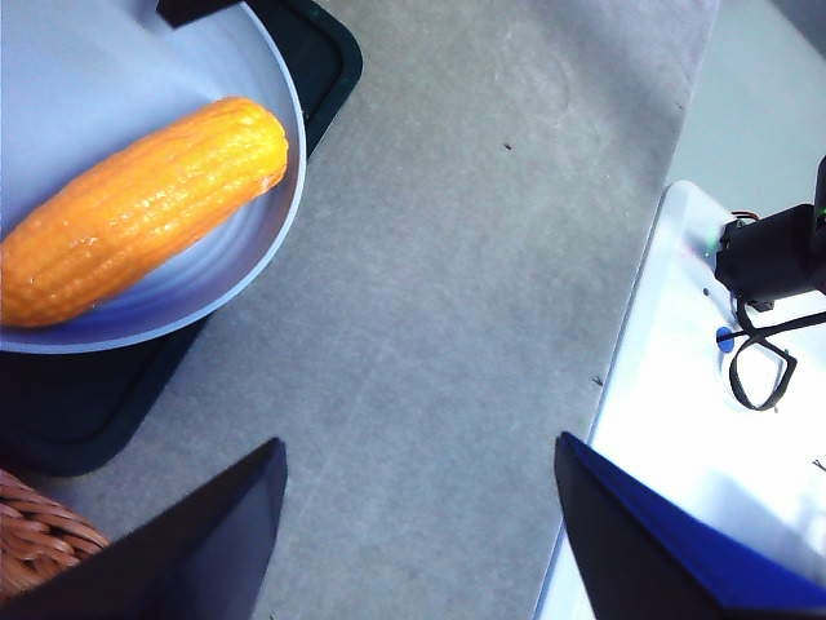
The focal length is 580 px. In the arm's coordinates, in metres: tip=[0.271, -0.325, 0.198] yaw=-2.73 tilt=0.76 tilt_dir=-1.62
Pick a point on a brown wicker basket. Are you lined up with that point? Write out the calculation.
Brown wicker basket: at (44, 539)
Where the gripper would land, going straight down: (281, 476)
Offset right in the picture: about -0.083 m
Offset up in the picture: about -0.022 m
Picture right, in the arm's axes = (cos(yaw), sin(yaw)) = (cos(-2.73), sin(-2.73)) = (-0.916, -0.400)
Picture up, in the arm's axes = (-sin(yaw), cos(yaw)) = (0.400, -0.916)
Move = offset right * picture right + offset up * picture up = -0.083 * (-0.916, -0.400) + (-0.022) * (0.400, -0.916) = (0.067, 0.053) m
New position = tip + move = (0.271, -0.325) + (0.067, 0.053) = (0.338, -0.272) m
Distance to move = sqrt(0.067^2 + 0.053^2) = 0.085 m
Lined up (within 0.02 m)? 0.085 >= 0.02, so no
